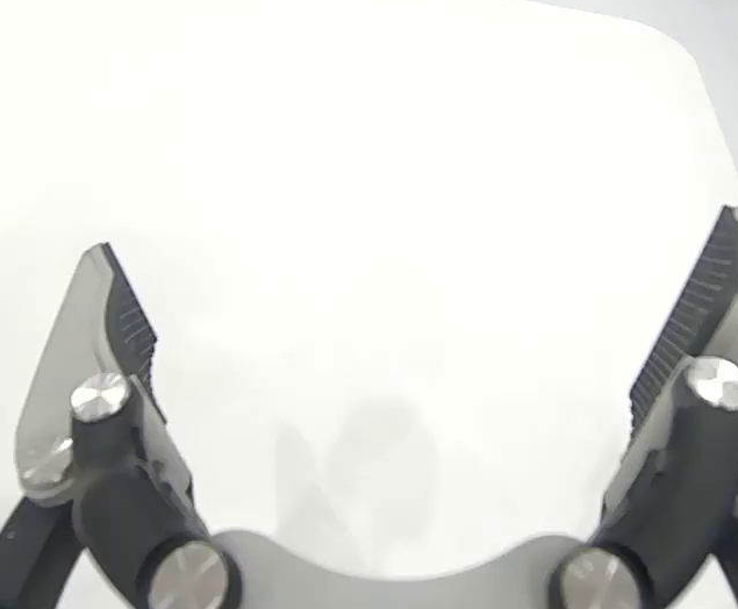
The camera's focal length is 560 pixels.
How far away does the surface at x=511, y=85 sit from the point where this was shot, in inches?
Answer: 13.5 inches
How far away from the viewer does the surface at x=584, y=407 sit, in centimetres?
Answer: 24.2 centimetres
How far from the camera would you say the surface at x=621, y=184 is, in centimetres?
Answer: 30.8 centimetres
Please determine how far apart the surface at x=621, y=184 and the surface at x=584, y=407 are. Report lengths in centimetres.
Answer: 14.1 centimetres
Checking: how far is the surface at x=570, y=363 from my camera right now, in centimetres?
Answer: 25.2 centimetres
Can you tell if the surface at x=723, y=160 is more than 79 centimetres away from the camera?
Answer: no
